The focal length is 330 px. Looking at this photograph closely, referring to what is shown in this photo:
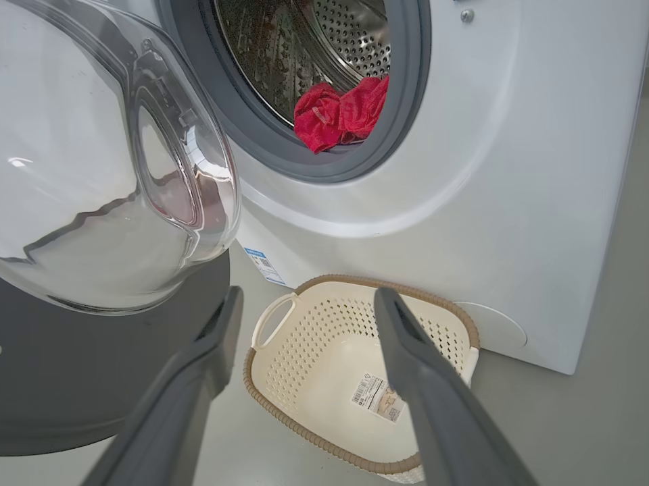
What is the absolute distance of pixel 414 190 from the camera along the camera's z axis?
39.0cm

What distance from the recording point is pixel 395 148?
1.209ft

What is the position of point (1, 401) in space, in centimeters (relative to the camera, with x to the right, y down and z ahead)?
(-19.3, 9.4, 17.1)

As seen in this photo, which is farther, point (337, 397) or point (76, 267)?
point (337, 397)

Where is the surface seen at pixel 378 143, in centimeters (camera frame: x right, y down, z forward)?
(5.7, -10.6, 37.0)

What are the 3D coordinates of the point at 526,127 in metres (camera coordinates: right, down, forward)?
(0.151, -0.086, 0.266)

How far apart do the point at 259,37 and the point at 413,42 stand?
34.2cm

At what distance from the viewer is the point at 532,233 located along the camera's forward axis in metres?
0.323

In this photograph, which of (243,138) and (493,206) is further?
(243,138)

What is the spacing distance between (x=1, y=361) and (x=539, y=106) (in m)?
0.391

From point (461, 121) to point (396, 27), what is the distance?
0.311ft

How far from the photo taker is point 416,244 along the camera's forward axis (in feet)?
1.381

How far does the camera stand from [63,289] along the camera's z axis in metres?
0.208

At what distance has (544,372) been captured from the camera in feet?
1.558

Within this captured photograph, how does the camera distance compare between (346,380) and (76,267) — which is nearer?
(76,267)

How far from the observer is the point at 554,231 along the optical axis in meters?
0.310

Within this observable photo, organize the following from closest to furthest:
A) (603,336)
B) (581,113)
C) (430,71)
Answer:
1. (581,113)
2. (430,71)
3. (603,336)

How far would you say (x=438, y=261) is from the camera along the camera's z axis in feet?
1.381

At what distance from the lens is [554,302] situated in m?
0.367

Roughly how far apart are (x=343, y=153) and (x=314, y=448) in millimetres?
448

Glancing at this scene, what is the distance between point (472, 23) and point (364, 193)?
0.214 m

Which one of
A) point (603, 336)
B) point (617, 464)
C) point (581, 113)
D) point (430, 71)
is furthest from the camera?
point (603, 336)

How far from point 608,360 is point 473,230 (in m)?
0.307
